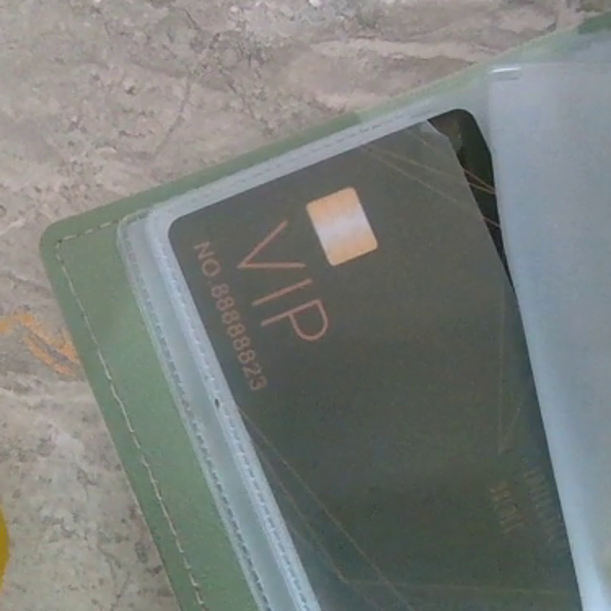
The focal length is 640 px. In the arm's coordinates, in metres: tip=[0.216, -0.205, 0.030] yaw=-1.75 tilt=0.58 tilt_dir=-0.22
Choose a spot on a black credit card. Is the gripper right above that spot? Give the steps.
Black credit card: at (388, 386)
Where the gripper would land: (322, 520)
Offset right in the image ≈ 0.011 m
Offset up in the image ≈ 0.020 m
Image right, in the arm's axes = (cos(yaw), sin(yaw)) = (cos(-1.75), sin(-1.75)) = (-0.178, -0.984)
Image up, in the arm's axes = (-sin(yaw), cos(yaw)) = (0.984, -0.178)
Move = offset right * image right + offset up * image up = 0.011 * (-0.178, -0.984) + 0.020 * (0.984, -0.178) = (0.018, -0.014) m
Target = tip + move = (0.216, -0.205) + (0.018, -0.014) = (0.234, -0.219) m
Length of the move = sqrt(0.018^2 + (-0.014)^2) = 0.023 m
Lined up (within 0.02 m)? 0.023 >= 0.02, so no
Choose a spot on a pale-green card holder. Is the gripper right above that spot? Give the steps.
Pale-green card holder: at (111, 386)
Where the gripper would land: (322, 520)
Offset right in the image ≈ -0.035 m
Offset up in the image ≈ 0.020 m
Image right, in the arm's axes = (cos(yaw), sin(yaw)) = (cos(-1.75), sin(-1.75)) = (-0.178, -0.984)
Image up, in the arm's axes = (-sin(yaw), cos(yaw)) = (0.984, -0.178)
Move = offset right * image right + offset up * image up = -0.035 * (-0.178, -0.984) + 0.020 * (0.984, -0.178) = (0.026, 0.031) m
Target = tip + move = (0.216, -0.205) + (0.026, 0.031) = (0.242, -0.174) m
Length of the move = sqrt(0.026^2 + 0.031^2) = 0.040 m
Lined up (within 0.02 m)? 0.040 >= 0.02, so no
